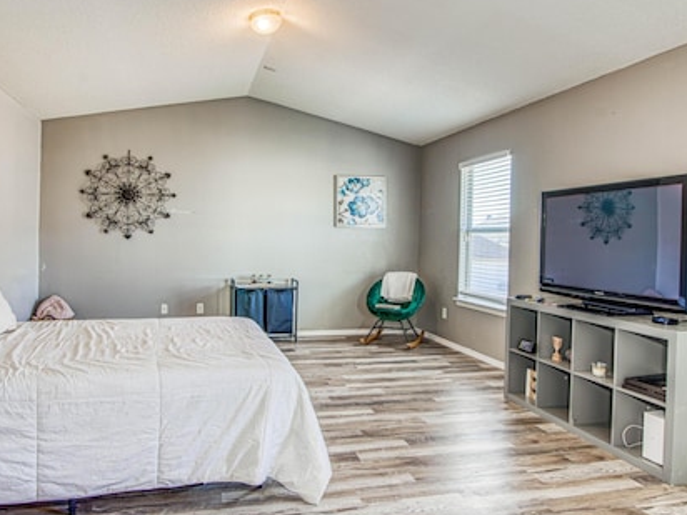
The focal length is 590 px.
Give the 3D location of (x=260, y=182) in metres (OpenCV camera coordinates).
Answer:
(-0.92, -0.84, 6.68)

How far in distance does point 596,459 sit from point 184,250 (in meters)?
4.73

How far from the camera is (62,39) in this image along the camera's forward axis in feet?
13.0

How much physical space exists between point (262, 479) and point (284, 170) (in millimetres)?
4663

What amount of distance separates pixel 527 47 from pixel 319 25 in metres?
1.46

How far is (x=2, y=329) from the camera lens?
325 centimetres

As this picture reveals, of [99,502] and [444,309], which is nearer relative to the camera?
[99,502]

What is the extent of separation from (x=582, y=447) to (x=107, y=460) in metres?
2.45

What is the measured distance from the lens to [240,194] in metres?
6.62

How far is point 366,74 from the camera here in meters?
4.93

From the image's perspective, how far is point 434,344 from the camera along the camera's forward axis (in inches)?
253

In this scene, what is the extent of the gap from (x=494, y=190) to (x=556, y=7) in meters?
2.45

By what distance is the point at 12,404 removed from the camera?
2.28 meters

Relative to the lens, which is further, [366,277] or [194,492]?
[366,277]

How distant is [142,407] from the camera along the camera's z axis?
2.39 m

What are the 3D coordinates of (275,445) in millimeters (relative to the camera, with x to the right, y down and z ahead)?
(-281, 797, 2526)

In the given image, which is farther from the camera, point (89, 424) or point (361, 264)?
point (361, 264)

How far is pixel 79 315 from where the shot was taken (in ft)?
20.5

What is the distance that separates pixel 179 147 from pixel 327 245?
1938mm

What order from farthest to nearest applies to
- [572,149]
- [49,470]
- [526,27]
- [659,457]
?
[572,149] → [526,27] → [659,457] → [49,470]

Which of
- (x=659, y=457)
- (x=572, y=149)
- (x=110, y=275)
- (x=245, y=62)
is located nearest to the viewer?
(x=659, y=457)

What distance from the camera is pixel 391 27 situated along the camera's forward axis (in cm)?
390

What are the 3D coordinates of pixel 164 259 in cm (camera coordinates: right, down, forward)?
(-191, 2, 646)
